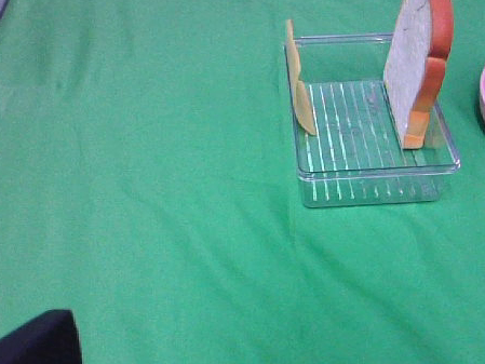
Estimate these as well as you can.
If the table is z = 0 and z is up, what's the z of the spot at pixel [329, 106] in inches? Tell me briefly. Measured up from the table, the spot at pixel [329, 106] is at 0.0in.
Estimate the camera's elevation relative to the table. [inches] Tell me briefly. The lens's height over the table is 14.1in.
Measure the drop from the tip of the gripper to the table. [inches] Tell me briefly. The fingertips are 9.6in off the table.
